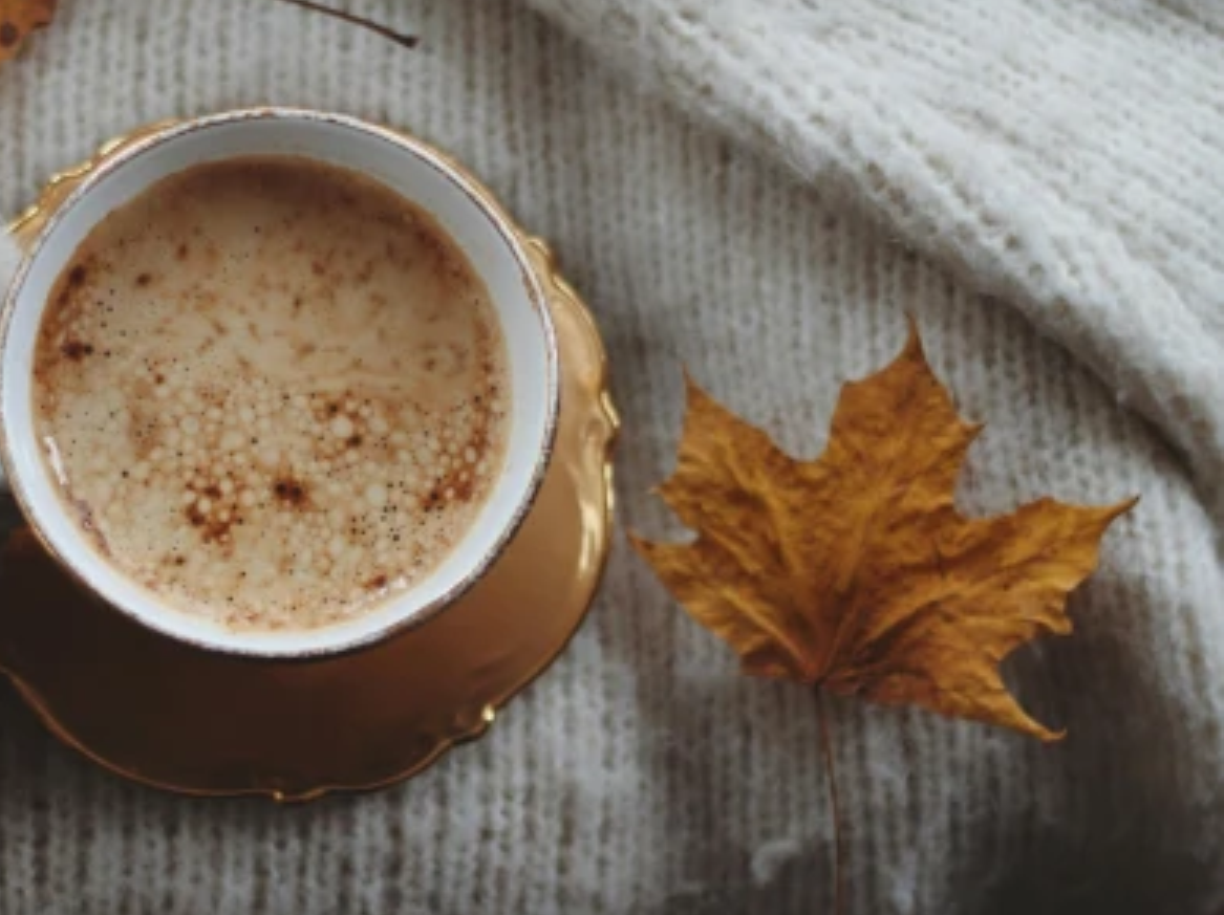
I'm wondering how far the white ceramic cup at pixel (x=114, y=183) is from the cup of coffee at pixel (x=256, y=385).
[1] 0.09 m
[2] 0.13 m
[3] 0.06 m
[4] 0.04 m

[4]

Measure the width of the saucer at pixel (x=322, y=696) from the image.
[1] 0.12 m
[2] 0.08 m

[1]

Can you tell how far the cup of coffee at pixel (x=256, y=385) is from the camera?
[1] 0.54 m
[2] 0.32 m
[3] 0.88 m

[1]

